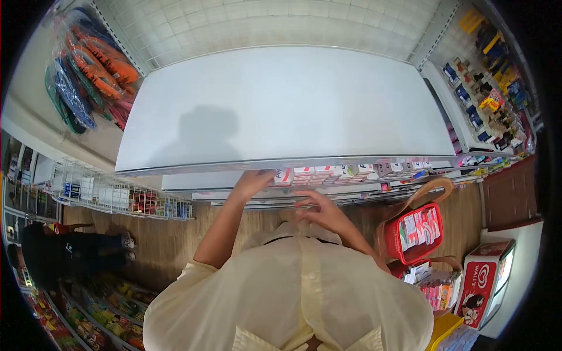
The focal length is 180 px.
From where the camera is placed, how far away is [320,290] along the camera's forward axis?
190 mm

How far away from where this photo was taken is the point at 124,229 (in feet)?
4.25

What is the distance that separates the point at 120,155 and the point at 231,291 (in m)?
0.41

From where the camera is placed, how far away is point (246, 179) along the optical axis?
42.9 centimetres

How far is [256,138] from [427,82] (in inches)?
22.89

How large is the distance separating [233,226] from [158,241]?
4.622 ft

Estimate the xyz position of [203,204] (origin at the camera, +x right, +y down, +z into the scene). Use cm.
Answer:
(-58.8, 25.7, 142.3)

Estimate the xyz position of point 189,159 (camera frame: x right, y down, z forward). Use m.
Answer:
(-0.159, -0.027, 0.317)

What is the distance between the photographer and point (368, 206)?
1334 mm

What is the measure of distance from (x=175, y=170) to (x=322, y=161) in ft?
0.91

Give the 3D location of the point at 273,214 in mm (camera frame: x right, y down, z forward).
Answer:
(6, 320, 1404)

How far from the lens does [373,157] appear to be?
0.30 m

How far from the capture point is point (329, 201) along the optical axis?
41.6 centimetres

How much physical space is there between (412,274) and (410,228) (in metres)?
0.27

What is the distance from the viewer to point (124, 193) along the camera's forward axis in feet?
2.18

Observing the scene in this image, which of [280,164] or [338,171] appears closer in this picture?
[280,164]

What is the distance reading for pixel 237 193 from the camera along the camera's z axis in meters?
0.40

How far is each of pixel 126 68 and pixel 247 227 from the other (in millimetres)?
1307

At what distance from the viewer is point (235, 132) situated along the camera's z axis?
0.32 m
